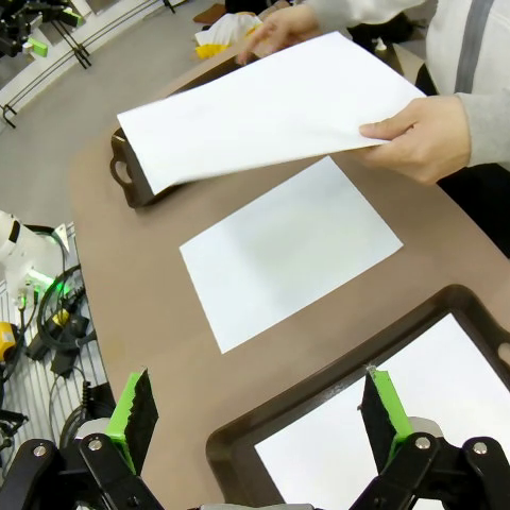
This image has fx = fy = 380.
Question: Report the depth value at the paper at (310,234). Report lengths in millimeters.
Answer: The depth is 565 mm.

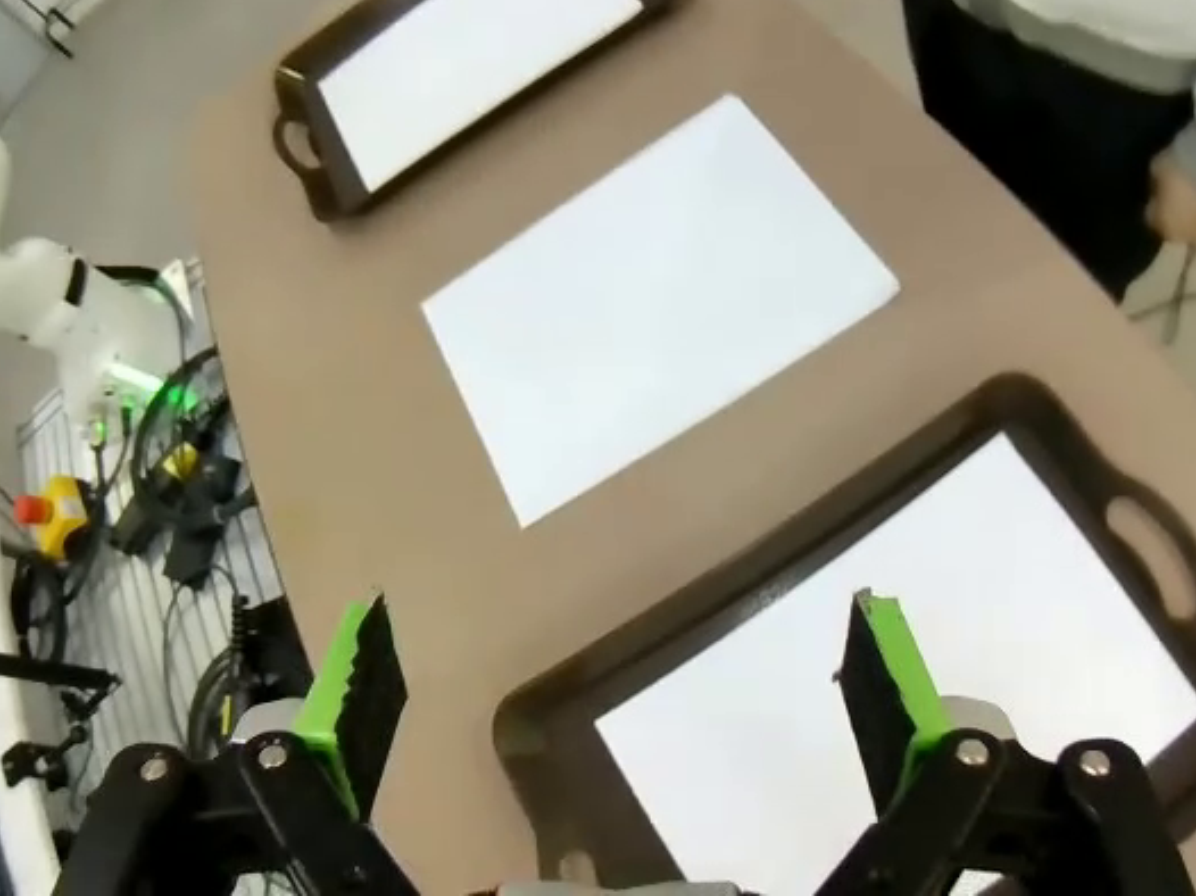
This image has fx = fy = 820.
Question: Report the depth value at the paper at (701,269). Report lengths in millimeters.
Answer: The depth is 568 mm.

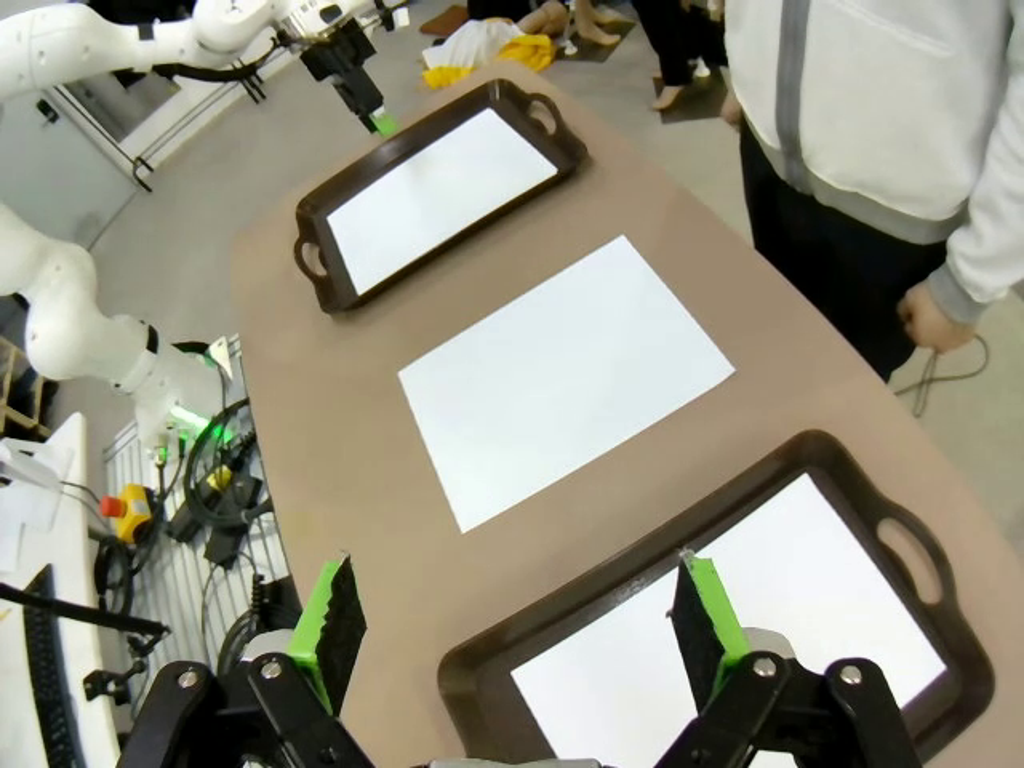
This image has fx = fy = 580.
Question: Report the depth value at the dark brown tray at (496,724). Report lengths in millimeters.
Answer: The depth is 434 mm.

